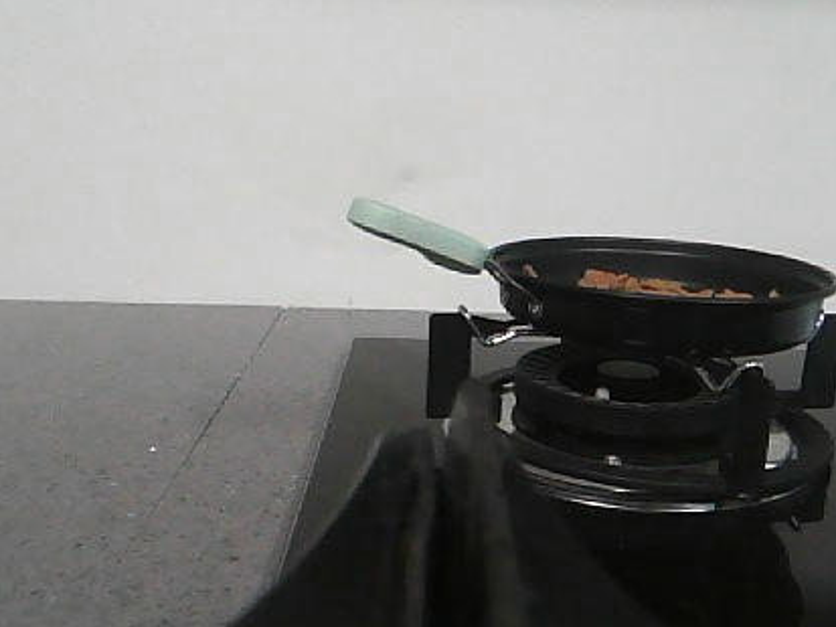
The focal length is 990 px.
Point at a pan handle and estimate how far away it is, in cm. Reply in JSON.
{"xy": [440, 243], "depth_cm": 41.2}
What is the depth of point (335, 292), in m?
0.751
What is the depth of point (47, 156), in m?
0.719
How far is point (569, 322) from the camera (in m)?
0.423
